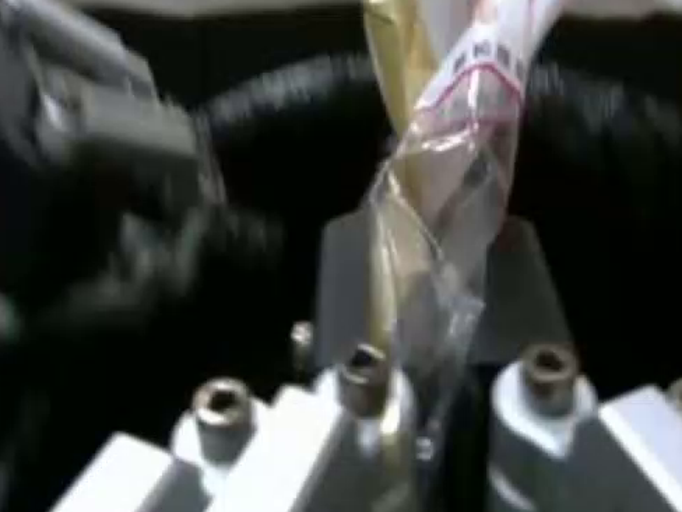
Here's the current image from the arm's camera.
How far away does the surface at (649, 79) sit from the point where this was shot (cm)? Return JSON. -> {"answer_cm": 69}
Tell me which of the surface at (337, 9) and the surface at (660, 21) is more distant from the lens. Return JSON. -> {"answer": "surface at (660, 21)"}
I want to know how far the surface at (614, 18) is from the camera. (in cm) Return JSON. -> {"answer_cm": 64}
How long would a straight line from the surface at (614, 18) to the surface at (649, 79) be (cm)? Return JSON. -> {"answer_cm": 8}
